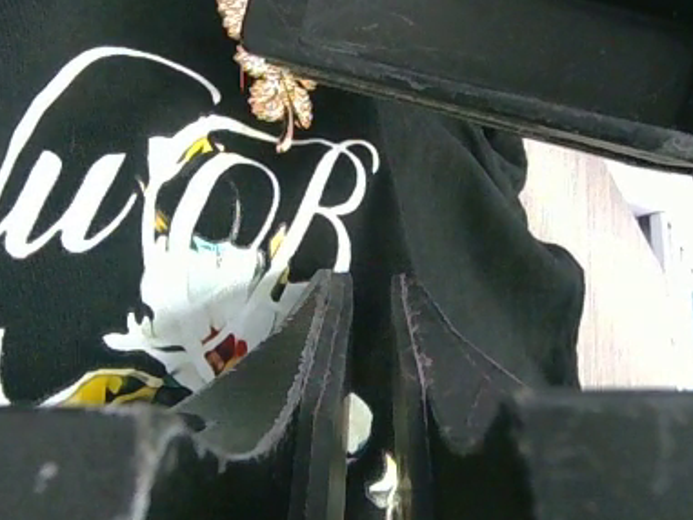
the spot at pixel (612, 151) depth ... 10.0 centimetres
the spot at pixel (90, 286) distance from lens ... 11.0 centimetres
depth at the spot at pixel (337, 79) ... 11.4 centimetres
the spot at pixel (537, 122) camera depth ... 10.1 centimetres
3D distance between the spot at pixel (595, 142) and the spot at pixel (90, 286) ... 7.8 centimetres
the spot at pixel (564, 255) depth (from camera) ... 23.8 centimetres
